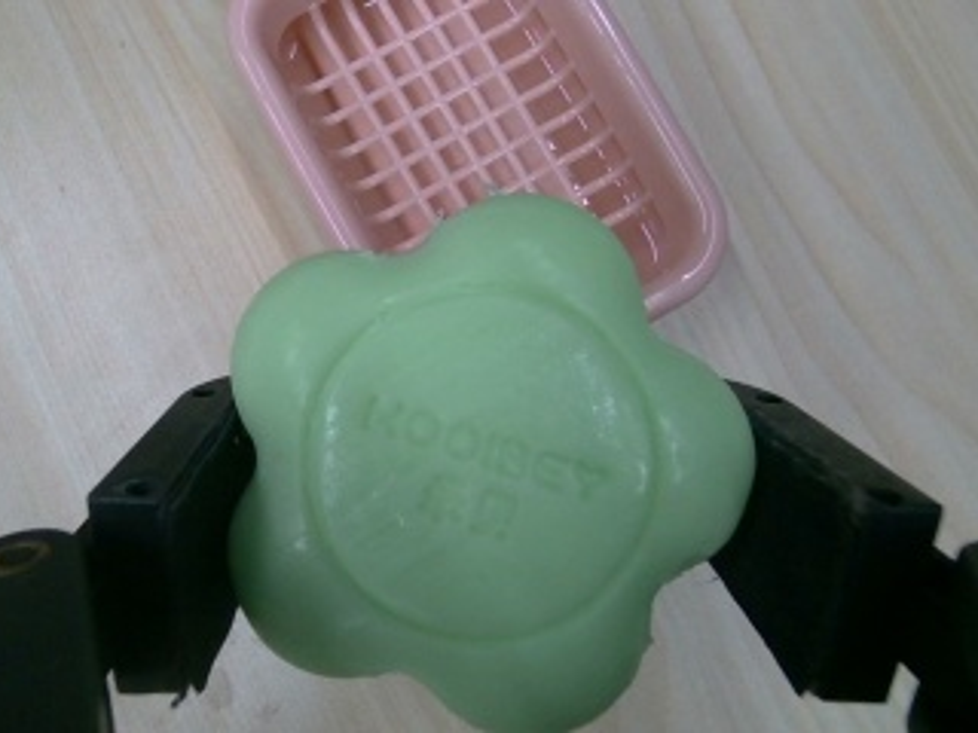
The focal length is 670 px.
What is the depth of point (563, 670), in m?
0.070
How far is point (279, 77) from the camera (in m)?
0.159
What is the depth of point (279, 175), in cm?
18.8
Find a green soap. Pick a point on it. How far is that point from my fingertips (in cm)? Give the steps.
Where the fingertips would meet: at (461, 404), depth: about 11.2 cm
Green soap: at (505, 456), depth: about 7.0 cm
Forward = object depth - fingertip depth = 7.0 - 11.2 = -4.2 cm
Right of the fingertips: about 0.1 cm
Down from the fingertips: about 0.3 cm
Straight-line distance = sqrt(forward^2 + right^2 + down^2) = sqrt((-4.2)^2 + 0.1^2 + 0.3^2) = 4.2 cm
